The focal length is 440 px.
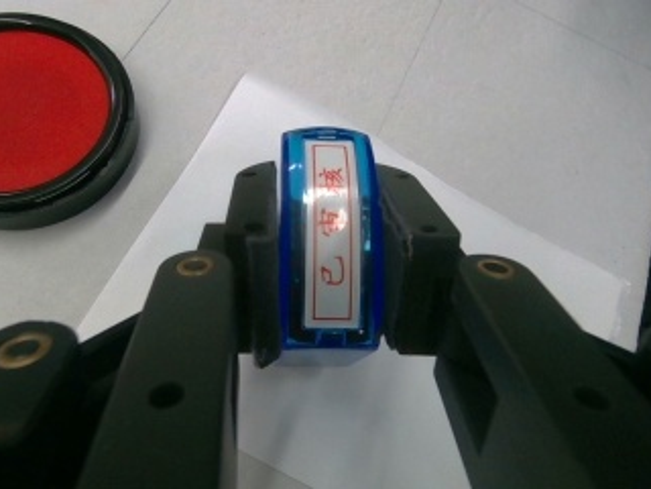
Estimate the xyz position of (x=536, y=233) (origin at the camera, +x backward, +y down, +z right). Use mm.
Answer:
(-159, -4, 73)

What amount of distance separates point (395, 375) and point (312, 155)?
0.231 ft

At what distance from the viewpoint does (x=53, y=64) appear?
0.13 meters

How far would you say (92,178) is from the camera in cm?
12.0

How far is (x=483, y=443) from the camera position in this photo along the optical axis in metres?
0.07

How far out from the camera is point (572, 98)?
18.4 cm

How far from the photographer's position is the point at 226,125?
146mm

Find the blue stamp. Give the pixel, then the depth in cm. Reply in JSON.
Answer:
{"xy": [330, 239], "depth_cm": 9.5}

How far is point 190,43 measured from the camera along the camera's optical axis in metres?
0.15

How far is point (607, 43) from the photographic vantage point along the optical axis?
19.9 centimetres

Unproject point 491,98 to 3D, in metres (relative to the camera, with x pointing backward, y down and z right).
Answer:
(-0.175, -0.056, 0.063)

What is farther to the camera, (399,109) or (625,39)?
(625,39)

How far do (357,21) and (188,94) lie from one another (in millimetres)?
74

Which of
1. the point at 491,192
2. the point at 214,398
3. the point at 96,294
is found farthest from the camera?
the point at 491,192

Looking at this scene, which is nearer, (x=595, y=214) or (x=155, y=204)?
(x=155, y=204)

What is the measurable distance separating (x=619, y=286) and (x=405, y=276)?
11.3cm

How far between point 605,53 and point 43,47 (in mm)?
217

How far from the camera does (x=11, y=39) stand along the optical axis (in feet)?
0.41

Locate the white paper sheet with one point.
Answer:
[548,276]
